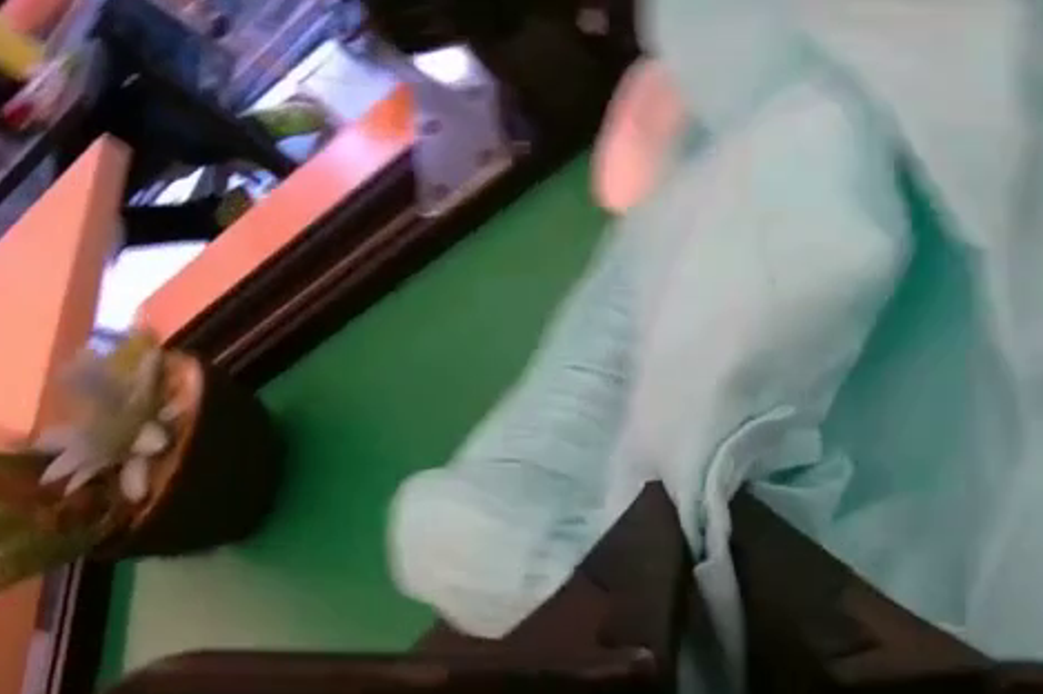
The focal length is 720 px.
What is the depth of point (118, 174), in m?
0.725
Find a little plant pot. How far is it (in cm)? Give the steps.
Pixel: (216, 472)
Edges: (176, 554), (239, 385)
Size in the image = sqrt((239 - 176)^2 + (554 - 385)^2) = 180 px
Physical size ≈ 8.3 cm
Depth = focal length * physical size / size in the image = 720 * 8.3 / 180 = 33.2 cm
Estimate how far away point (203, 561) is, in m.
0.369
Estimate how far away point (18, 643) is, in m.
0.414
